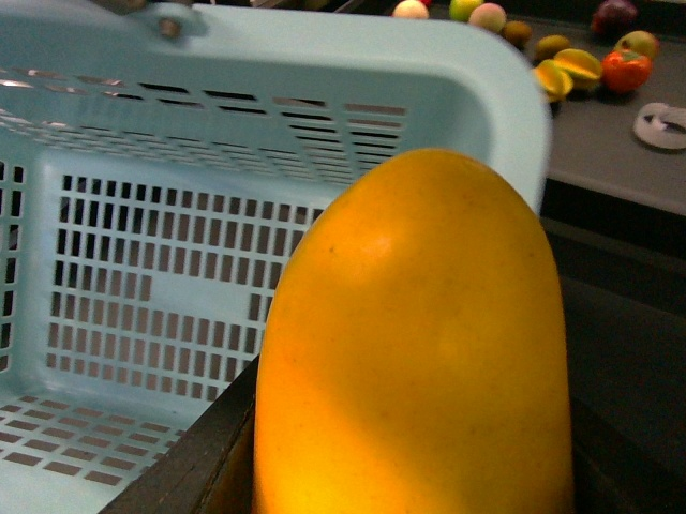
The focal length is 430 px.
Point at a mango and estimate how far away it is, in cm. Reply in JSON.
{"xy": [417, 343], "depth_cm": 6.1}
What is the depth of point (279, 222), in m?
0.338
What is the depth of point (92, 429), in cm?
31.4
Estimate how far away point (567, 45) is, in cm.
89.7
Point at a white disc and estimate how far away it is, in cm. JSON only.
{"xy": [659, 123], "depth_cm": 73.6}
